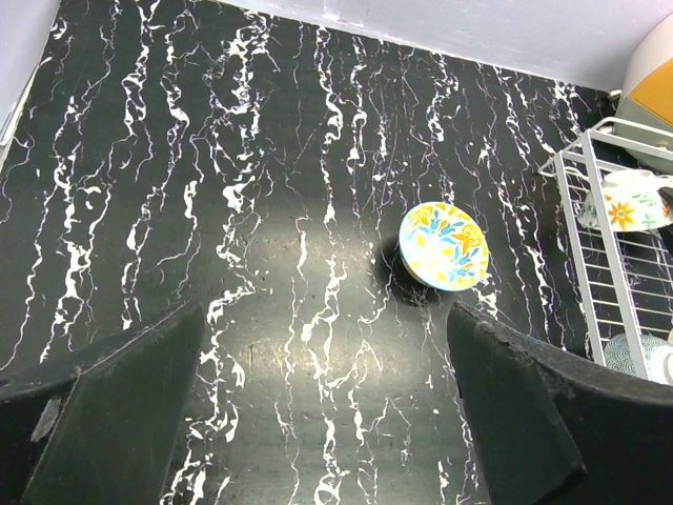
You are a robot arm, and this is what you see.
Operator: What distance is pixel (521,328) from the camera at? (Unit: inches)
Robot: 21.9
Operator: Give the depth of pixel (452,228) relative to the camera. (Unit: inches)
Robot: 21.5
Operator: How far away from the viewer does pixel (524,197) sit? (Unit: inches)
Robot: 25.6
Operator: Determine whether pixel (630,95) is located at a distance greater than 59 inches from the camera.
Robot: No
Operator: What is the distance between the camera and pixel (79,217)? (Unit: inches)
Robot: 18.1
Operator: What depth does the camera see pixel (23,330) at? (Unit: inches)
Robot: 15.9
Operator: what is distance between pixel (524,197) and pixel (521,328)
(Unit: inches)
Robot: 8.6
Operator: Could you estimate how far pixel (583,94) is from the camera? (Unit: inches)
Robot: 31.6
